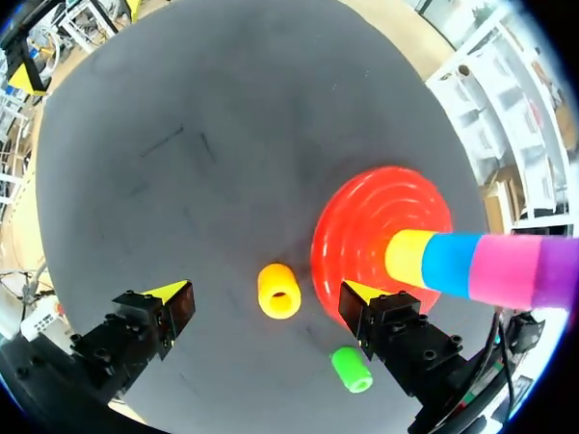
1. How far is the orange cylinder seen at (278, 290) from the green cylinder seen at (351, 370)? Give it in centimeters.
12.0cm
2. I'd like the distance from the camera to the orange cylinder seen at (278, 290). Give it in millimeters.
123mm
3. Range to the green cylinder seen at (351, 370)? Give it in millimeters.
145mm
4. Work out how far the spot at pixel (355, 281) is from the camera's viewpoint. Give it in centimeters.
16.2cm
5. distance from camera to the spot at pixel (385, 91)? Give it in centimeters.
19.7cm
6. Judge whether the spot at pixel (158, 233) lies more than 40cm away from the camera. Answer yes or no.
No
